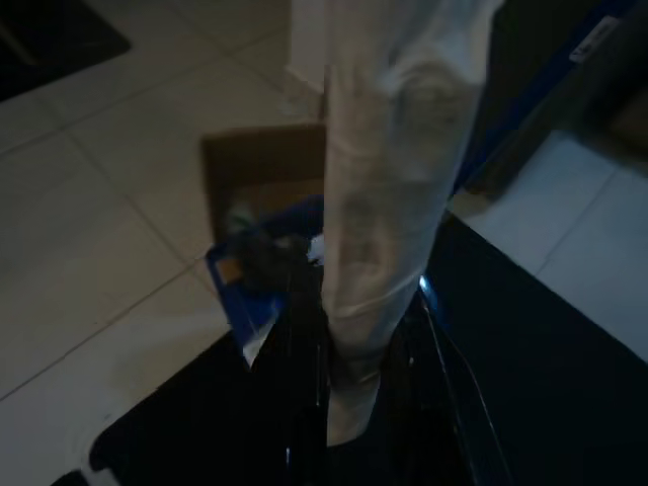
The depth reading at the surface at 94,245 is 82.9cm.
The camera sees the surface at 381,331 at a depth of 7.1cm.
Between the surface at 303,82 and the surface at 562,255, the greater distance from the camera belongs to the surface at 303,82.
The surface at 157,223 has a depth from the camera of 86.4cm.
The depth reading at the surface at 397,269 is 6.2cm.
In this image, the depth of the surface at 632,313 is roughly 86.8cm.
